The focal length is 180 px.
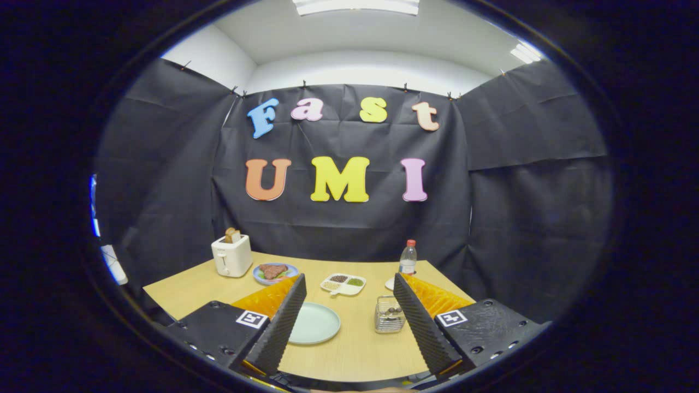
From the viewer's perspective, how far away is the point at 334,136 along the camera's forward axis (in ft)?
3.56

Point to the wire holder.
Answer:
[389,315]

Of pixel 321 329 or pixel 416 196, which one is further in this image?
pixel 416 196

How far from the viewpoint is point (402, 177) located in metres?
1.10

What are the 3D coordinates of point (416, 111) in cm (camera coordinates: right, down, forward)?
(47.5, -77.9, 111.2)

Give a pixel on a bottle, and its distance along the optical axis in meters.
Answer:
[408,257], 0.585 meters

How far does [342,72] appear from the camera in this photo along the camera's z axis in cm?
111.6

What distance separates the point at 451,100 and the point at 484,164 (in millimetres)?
746

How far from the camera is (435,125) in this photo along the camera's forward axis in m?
1.10

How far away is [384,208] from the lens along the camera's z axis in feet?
3.56

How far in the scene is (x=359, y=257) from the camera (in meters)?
1.06

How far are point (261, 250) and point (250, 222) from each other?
0.22 metres

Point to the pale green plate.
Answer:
(315, 323)

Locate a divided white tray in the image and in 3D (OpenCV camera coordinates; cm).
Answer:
[343,283], at (-4.4, 37.2, 61.8)

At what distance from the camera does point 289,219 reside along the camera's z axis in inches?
41.18

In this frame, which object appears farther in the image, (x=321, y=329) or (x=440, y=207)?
(x=440, y=207)

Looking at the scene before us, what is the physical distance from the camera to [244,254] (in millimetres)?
613

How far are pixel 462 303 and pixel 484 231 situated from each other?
3.677 ft

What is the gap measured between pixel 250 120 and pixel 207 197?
0.72 m

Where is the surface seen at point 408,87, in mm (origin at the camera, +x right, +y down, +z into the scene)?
(456, -1110, 1133)

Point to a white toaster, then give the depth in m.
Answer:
[232, 255], 0.522 m

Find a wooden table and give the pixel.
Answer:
[349,355]

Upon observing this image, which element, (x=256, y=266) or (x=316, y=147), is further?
(x=316, y=147)
